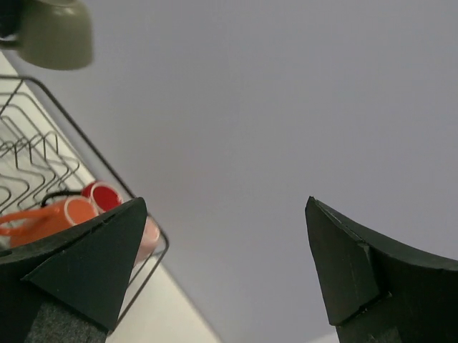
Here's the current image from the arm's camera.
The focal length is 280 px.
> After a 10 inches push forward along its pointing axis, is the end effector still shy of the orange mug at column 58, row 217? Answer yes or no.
No.
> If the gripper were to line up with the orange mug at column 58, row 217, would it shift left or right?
Left.
